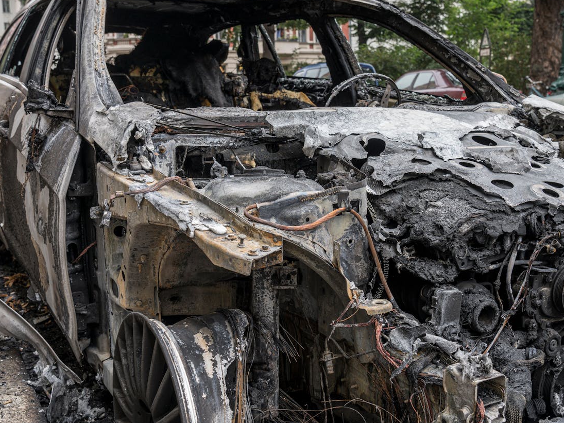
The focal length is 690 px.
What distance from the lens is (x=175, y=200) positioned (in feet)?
7.46

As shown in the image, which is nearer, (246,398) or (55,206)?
(246,398)

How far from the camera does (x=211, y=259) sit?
1.98 m

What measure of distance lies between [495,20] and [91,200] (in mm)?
21104

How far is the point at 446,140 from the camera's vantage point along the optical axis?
314 cm

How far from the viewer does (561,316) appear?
260 centimetres

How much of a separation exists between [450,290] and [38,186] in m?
2.04

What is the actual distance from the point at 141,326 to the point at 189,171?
763mm

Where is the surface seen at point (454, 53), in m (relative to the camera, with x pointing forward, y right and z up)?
(4.27, 1.07, 0.98)

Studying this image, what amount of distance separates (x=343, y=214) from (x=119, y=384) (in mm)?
1083

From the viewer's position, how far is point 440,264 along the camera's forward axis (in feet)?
8.14

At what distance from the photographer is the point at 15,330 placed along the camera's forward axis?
3.86 m

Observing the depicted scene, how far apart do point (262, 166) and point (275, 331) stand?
903 millimetres

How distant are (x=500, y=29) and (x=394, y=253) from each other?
20859 millimetres

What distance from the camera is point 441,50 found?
169 inches

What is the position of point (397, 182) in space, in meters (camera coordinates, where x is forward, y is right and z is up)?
(2.74, 0.46, 0.12)

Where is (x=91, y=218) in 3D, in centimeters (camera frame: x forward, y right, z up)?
(286, -77, -3)

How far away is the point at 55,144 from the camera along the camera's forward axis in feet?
10.7

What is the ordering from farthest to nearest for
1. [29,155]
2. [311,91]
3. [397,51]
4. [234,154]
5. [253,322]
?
[397,51] → [311,91] → [29,155] → [234,154] → [253,322]

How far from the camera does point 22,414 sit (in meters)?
3.19

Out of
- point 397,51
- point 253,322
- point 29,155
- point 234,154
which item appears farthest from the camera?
point 397,51

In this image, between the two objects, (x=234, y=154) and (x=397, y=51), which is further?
(x=397, y=51)

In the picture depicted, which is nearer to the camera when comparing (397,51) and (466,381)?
(466,381)
